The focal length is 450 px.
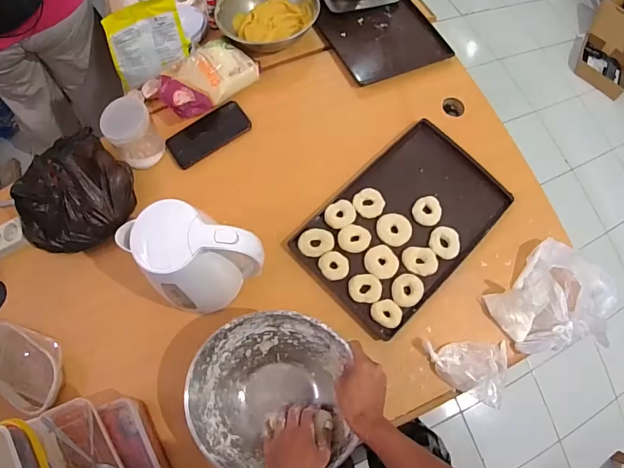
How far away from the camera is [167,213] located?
58.1 cm

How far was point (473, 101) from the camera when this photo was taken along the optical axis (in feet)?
2.88

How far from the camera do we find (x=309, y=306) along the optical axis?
749mm

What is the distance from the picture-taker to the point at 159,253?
0.57 m

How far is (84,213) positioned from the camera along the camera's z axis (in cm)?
72.4

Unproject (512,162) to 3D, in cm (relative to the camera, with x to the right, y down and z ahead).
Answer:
(39.5, -14.2, 81.5)

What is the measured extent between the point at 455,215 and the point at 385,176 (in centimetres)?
14.7

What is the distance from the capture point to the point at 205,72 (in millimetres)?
809

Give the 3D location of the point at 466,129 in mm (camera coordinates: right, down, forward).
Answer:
(311, -210, 849)

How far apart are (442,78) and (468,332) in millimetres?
532

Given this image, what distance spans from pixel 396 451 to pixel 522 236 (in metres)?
0.48

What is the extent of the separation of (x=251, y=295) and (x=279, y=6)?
24.94 inches

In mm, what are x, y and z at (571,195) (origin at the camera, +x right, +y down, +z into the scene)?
(1037, -155, 1579)

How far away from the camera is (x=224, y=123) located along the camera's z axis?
2.793 ft

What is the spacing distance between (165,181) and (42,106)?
33.65 inches

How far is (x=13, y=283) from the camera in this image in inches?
29.72

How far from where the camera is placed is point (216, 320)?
777 millimetres
